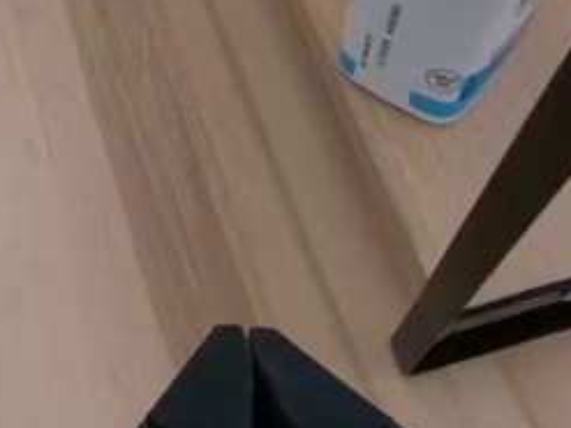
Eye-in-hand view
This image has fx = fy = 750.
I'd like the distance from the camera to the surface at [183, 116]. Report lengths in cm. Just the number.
25.3
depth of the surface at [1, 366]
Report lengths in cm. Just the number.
21.2
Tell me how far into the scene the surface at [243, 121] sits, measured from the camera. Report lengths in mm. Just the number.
253
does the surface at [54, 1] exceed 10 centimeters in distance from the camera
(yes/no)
yes
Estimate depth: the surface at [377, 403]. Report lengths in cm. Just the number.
21.4
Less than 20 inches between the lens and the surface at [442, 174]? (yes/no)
yes
